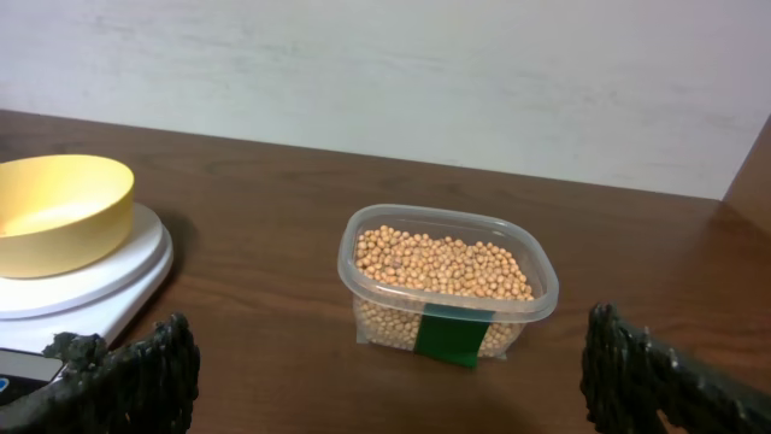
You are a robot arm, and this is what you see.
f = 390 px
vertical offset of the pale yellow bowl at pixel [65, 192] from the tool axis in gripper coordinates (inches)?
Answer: Down 1.8 in
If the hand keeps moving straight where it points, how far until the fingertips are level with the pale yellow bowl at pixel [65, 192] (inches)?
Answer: About 9.0 in
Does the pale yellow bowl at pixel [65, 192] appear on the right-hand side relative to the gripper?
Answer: No
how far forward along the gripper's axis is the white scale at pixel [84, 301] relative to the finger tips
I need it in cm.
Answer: About 14.5 cm
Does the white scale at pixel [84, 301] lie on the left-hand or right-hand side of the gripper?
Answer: Left
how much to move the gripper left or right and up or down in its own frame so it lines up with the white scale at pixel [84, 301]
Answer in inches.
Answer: Left 8.1 in, down 3.7 in
